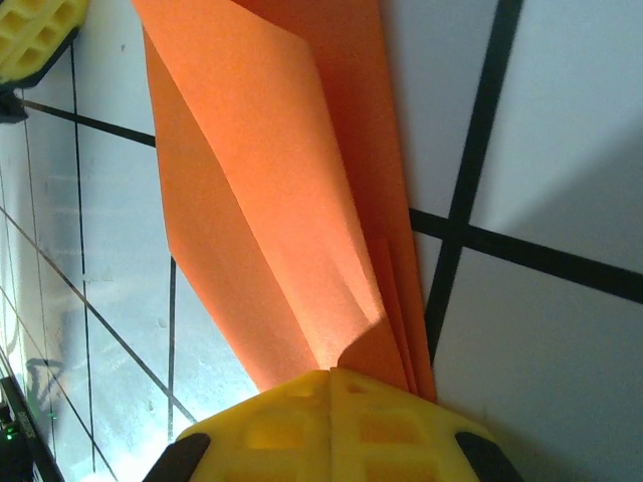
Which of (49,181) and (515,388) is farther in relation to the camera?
(49,181)

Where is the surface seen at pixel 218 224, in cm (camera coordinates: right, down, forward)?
(-3.0, -0.6, 11.5)

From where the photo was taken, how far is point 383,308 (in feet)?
0.25

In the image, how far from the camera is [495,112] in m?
0.06

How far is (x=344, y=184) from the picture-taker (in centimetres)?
7.7

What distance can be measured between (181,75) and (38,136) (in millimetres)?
197

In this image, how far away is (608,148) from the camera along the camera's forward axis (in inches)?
2.11

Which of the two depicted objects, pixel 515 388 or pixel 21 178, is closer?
pixel 515 388

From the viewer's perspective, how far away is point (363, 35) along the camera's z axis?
0.07 m

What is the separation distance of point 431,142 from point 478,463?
52 mm

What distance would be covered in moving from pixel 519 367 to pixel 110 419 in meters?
0.23

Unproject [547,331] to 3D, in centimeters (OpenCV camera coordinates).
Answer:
(3.6, 1.4, 6.2)

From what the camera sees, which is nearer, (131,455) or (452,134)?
(452,134)

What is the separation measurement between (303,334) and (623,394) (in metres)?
0.06

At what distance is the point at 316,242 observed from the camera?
0.275 ft

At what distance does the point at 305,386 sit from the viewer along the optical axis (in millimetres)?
81

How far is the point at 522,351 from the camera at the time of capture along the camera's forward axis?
65mm

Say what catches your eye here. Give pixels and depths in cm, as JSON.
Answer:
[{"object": "plane", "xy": [272, 192], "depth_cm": 9.0}]
